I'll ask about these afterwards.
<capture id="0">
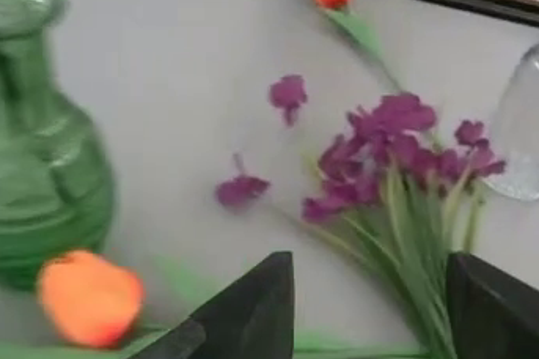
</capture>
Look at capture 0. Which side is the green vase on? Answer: left
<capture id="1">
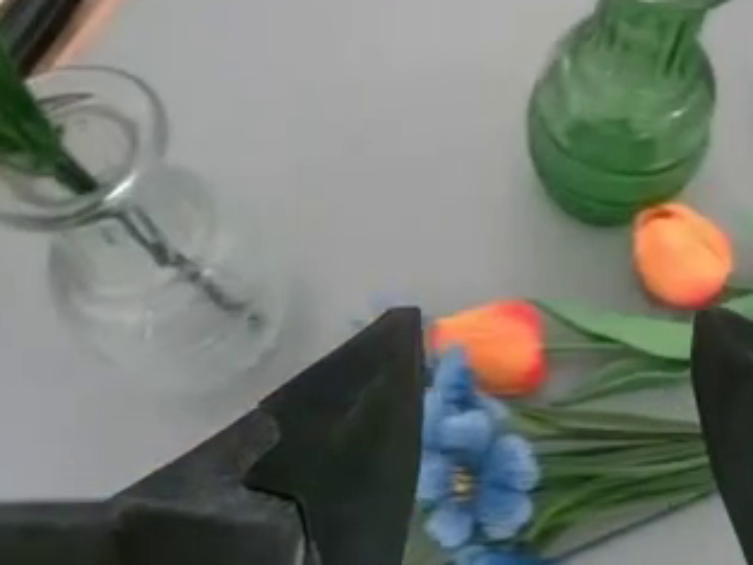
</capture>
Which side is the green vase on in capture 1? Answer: right
